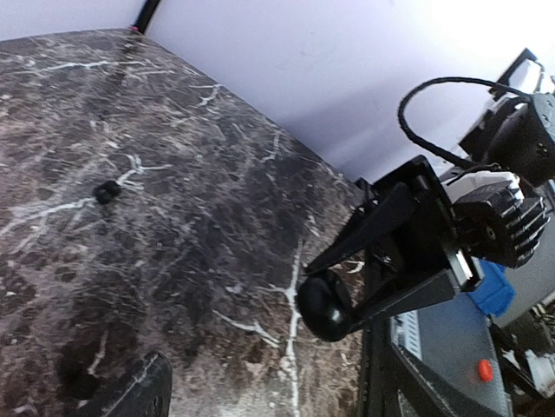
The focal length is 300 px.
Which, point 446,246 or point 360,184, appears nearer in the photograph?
point 446,246

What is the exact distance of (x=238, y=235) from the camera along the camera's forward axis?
0.335m

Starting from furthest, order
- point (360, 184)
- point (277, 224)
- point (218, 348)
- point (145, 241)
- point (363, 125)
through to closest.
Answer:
point (360, 184) > point (363, 125) > point (277, 224) > point (145, 241) > point (218, 348)

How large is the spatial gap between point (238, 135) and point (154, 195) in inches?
9.67

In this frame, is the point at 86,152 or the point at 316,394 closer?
the point at 316,394

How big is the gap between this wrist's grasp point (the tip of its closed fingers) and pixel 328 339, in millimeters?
65

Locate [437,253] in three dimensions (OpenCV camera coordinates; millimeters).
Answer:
(106, 28, 167)

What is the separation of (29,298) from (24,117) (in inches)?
8.67

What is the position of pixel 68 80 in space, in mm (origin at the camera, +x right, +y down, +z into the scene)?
(-292, -188, 336)

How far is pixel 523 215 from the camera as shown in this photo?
0.298 ft

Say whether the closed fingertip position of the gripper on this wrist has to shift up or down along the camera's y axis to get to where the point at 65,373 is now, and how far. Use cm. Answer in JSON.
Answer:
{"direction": "down", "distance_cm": 5.3}

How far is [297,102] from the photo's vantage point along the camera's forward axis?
0.689 meters

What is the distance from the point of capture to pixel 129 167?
0.305 m

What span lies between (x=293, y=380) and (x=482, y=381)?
0.472 m

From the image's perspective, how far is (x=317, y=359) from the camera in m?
0.275

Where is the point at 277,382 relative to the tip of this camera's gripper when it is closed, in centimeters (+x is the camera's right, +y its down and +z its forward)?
(0.4, 9.8, 14.0)

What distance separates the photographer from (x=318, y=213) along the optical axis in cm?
47.9

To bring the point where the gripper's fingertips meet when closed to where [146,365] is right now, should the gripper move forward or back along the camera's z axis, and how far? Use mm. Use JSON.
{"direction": "back", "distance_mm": 17}

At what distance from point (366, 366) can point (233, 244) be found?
0.690 feet

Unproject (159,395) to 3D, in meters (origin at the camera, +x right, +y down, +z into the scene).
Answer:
(-0.030, 0.051, 0.067)

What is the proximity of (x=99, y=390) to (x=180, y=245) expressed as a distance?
156mm

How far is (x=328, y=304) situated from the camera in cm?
15.0

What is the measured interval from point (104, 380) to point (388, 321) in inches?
14.39

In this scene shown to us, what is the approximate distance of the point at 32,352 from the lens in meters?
0.137

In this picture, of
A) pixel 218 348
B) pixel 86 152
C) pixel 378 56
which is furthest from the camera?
pixel 378 56

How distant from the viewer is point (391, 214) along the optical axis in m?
0.169

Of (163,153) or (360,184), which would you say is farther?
(360,184)
